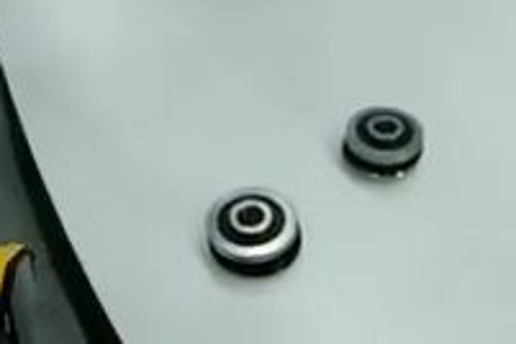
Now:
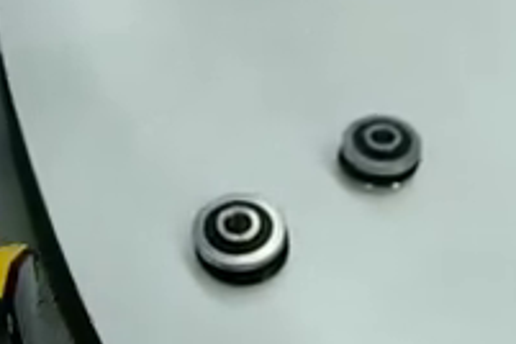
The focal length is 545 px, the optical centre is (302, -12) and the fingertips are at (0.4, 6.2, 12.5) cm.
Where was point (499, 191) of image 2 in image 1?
[499, 176]
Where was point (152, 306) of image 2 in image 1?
[168, 301]
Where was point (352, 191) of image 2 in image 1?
[358, 181]
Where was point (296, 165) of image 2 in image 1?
[302, 157]
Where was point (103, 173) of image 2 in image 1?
[111, 175]
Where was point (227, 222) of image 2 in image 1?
[239, 215]
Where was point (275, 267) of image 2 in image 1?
[288, 258]
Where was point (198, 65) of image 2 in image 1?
[197, 67]
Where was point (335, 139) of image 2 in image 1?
[338, 131]
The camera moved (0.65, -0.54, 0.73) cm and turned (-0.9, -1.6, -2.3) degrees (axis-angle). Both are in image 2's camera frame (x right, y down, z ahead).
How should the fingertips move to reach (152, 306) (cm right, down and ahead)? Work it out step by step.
Match in image 1: (168, 301)
Lens distortion: large, but it mostly cancels out here
With the camera's turn undone = (168, 301) rotated by (0.9, 1.6, 2.3) degrees = (173, 282)
Parallax in y = 282 - 306 = -24 px
Pixels from centre = 282 - (-12) = 294 px
Depth = (focal length * move down - pixels from centre * move ahead) / parallax = (545 * (-0.54) - 294 * 0.73) / (-24) = (-294.3 - 214.62) / (-24) = -508.92 / (-24) = 21.2 cm
Right of the camera: about -6.8 cm
Down from the camera: about 14.5 cm
From the fingertips = (right, down, depth) - fingertips = (-6.8, 14.5, 21.2) - (0.4, 6.2, 12.5) = (-7.2, 8.3, 8.7) cm
Between the fingers? no
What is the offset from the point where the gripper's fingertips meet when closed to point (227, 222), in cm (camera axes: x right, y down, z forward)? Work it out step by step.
Match in image 1: (239, 215)
Lens distortion: large, but it mostly cancels out here
With the camera's turn undone = (239, 215) rotated by (0.9, 1.6, 2.3) degrees = (246, 202)
Parallax in y = 202 - 222 = -20 px
Pixels from centre = 202 - (-12) = 214 px
Depth = (focal length * move down - pixels from centre * move ahead) / parallax = (545 * (-0.54) - 214 * 0.73) / (-20) = (-294.3 - 156.22) / (-20) = -450.52 / (-20) = 22.5 cm
Right of the camera: about -3.3 cm
Down from the camera: about 10.4 cm
From the fingertips = (right, down, depth) - fingertips = (-3.3, 10.4, 22.5) - (0.4, 6.2, 12.5) = (-3.7, 4.2, 10.0) cm
Between the fingers? no
